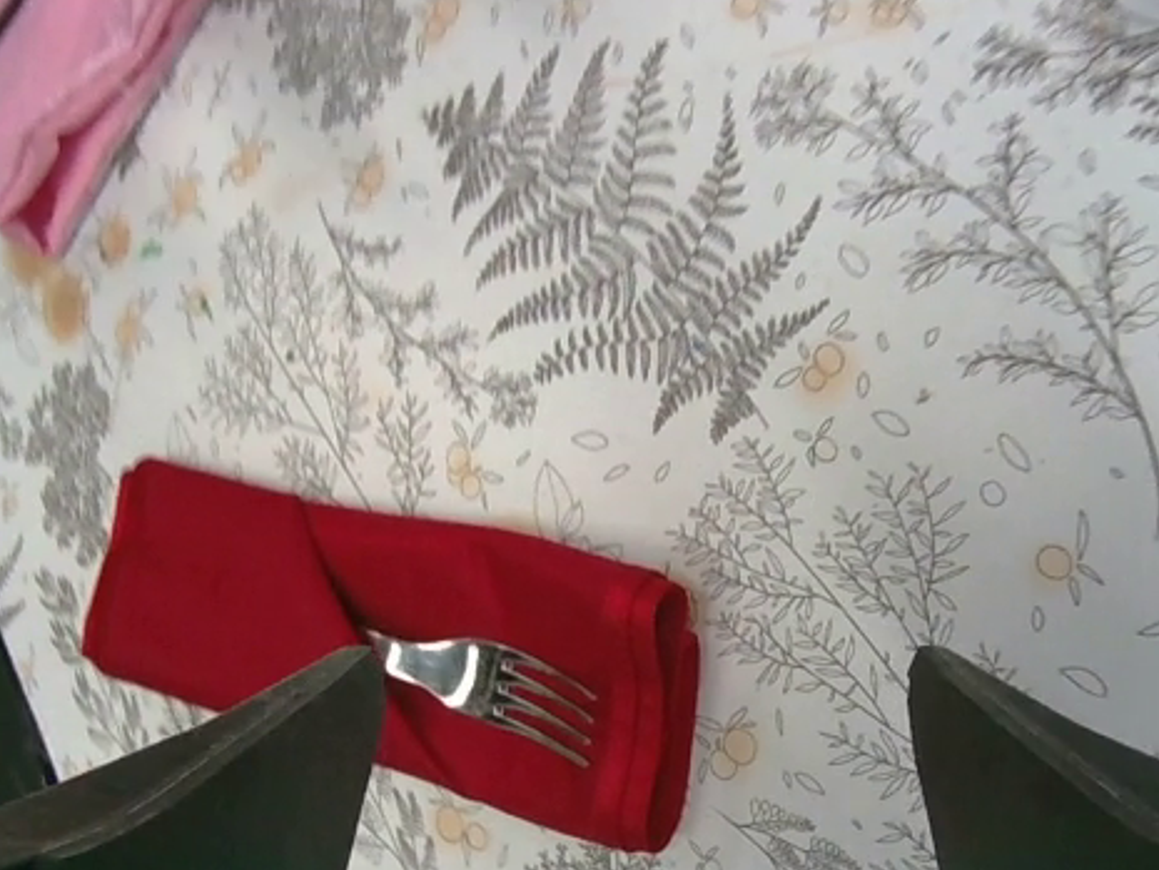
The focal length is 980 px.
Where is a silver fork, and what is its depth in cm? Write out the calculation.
Pixel: (482, 679)
Opposite edges: (470, 714), (500, 646)
Size in pixels = √((500 - 470)² + (714 - 646)²) = 74 px
Actual size ≈ 2.3 cm
Depth = focal length · actual size / size in pixels = 980 · 2.3 / 74 = 30.5 cm
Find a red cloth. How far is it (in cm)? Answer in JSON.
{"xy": [233, 584], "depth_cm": 33.6}
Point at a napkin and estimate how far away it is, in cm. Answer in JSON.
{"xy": [48, 105], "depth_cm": 37.3}
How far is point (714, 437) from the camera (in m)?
0.279
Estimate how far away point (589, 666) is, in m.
0.273
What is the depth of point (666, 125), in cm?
28.6
